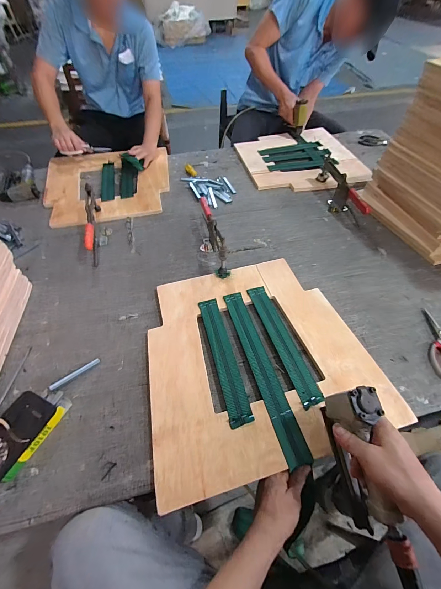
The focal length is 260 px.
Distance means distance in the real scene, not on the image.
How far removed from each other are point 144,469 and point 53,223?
783 millimetres

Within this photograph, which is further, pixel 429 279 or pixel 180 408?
pixel 429 279

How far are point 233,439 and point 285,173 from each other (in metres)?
0.954

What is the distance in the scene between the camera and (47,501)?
0.432m

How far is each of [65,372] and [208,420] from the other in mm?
333

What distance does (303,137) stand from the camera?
1204 millimetres

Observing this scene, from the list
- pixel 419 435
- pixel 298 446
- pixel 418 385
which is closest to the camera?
pixel 298 446

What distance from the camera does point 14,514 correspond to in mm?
434

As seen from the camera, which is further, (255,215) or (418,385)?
(255,215)

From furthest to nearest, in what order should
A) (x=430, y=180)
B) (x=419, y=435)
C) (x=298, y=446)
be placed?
(x=419, y=435) > (x=430, y=180) > (x=298, y=446)

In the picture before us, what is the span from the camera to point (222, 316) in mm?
655

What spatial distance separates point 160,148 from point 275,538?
131.5cm

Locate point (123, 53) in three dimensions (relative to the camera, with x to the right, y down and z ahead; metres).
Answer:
(-0.410, -1.016, 1.108)

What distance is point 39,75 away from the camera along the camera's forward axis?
1.064m

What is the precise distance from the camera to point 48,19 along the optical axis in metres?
1.000

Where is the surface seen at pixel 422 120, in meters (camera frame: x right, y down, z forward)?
(0.540, -0.466, 0.704)

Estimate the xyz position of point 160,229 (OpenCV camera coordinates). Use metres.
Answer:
(-0.198, -0.214, 0.867)

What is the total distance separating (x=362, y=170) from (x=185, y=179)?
707 millimetres

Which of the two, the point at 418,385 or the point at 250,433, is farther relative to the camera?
the point at 418,385

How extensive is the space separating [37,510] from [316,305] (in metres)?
0.672

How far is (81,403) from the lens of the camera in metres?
0.532

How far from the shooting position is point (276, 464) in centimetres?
45.6

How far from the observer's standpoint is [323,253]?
795 millimetres
